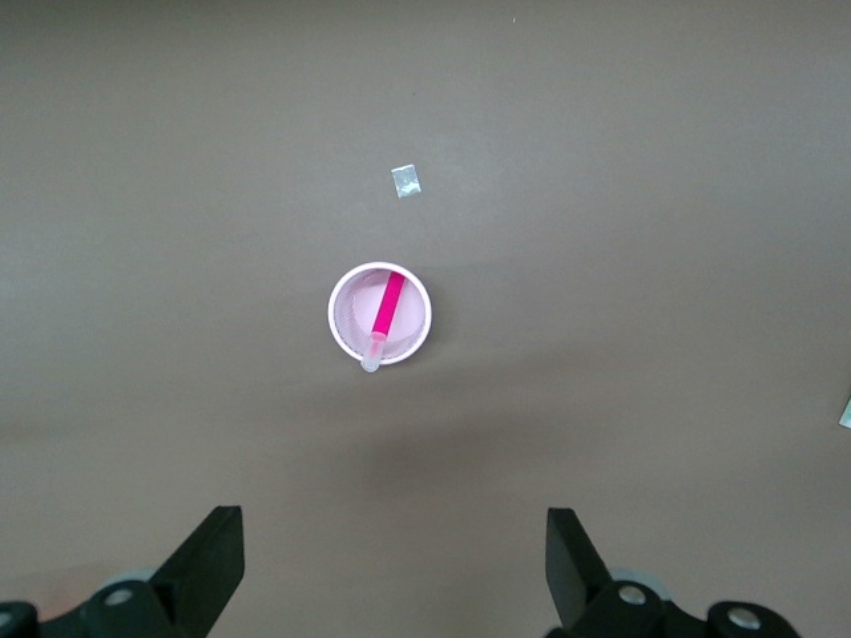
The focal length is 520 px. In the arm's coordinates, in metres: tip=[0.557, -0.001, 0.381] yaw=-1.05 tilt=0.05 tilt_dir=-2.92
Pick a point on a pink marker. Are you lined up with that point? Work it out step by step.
Pink marker: pixel (370, 362)
Where the gripper would land: (425, 333)
Gap right in the picture: about -0.046 m
Gap up in the picture: about -0.007 m
Picture right, in the arm's axes = (cos(yaw), sin(yaw)) = (cos(-1.05), sin(-1.05)) = (0.498, -0.867)
Picture up, in the arm's axes = (-sin(yaw), cos(yaw)) = (0.867, 0.498)
Move = gap right * picture right + gap up * picture up = -0.046 * (0.498, -0.867) + (-0.007) * (0.867, 0.498) = (-0.029, 0.036) m
New position = tip + move = (0.557, -0.001) + (-0.029, 0.036) = (0.528, 0.035) m
Distance to move = sqrt((-0.029)^2 + 0.036^2) = 0.046 m
Lined up (within 0.02 m)? 0.046 >= 0.02, so no
